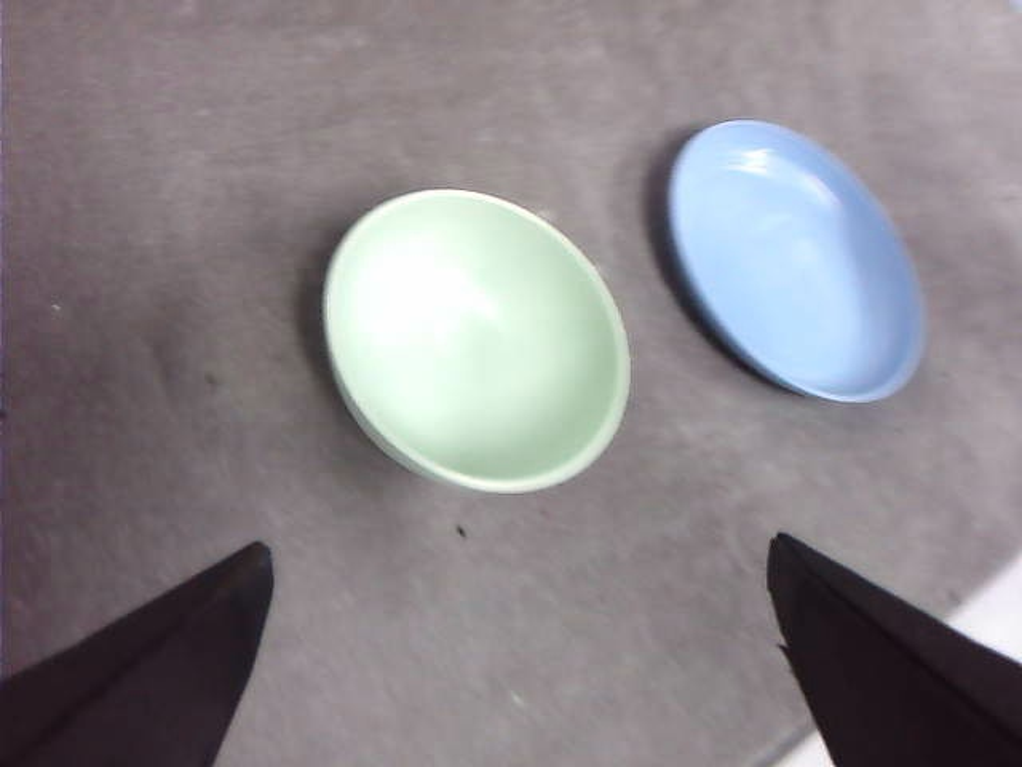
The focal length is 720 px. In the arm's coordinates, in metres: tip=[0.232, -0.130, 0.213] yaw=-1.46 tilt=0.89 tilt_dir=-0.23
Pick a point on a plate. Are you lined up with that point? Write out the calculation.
Plate: pixel (794, 258)
Where the gripper would land if lowered vertically: (334, 670)
Offset right in the image ≈ 0.281 m
Offset up in the image ≈ 0.272 m
Image right, in the arm's axes = (cos(yaw), sin(yaw)) = (cos(-1.46), sin(-1.46)) = (0.111, -0.994)
Image up, in the arm's axes = (-sin(yaw), cos(yaw)) = (0.994, 0.111)
Move = offset right × image right + offset up × image up = 0.281 × (0.111, -0.994) + 0.272 × (0.994, 0.111) = (0.302, -0.249) m
Target = tip + move = (0.232, -0.130) + (0.302, -0.249) = (0.534, -0.379) m
Length of the move = √(0.302² + (-0.249)²) = 0.391 m
Lined up (within 0.02 m)? 0.391 ≥ 0.02, so no
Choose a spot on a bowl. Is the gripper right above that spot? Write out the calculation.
Bowl: pixel (478, 337)
Where the gripper would land if lowered vertically: (334, 670)
Offset right in the image ≈ 0.049 m
Offset up in the image ≈ 0.152 m
Image right, in the arm's axes = (cos(yaw), sin(yaw)) = (cos(-1.46), sin(-1.46)) = (0.111, -0.994)
Image up, in the arm's axes = (-sin(yaw), cos(yaw)) = (0.994, 0.111)
Move = offset right × image right + offset up × image up = 0.049 × (0.111, -0.994) + 0.152 × (0.994, 0.111) = (0.157, -0.032) m
Target = tip + move = (0.232, -0.130) + (0.157, -0.032) = (0.389, -0.162) m
Length of the move = √(0.157² + (-0.032)²) = 0.160 m
Lined up (within 0.02 m)? 0.160 ≥ 0.02, so no
